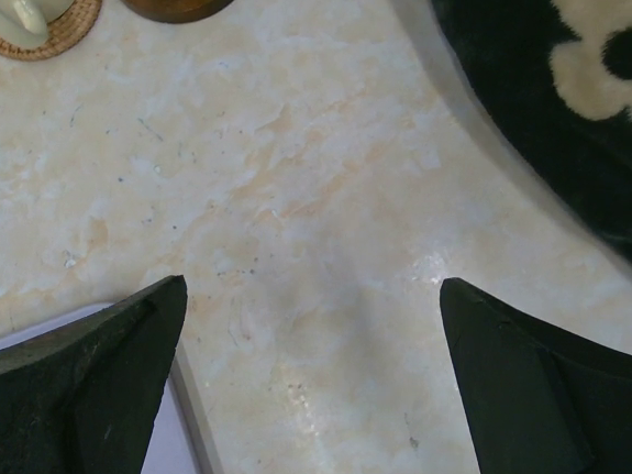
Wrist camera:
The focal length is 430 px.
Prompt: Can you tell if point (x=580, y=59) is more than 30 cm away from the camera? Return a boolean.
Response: false

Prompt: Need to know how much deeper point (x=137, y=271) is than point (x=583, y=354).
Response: 19.7 cm

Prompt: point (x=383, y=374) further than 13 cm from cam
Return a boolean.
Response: true

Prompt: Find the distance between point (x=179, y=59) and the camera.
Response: 29.4 cm

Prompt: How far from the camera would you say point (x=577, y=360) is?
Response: 7.9 cm

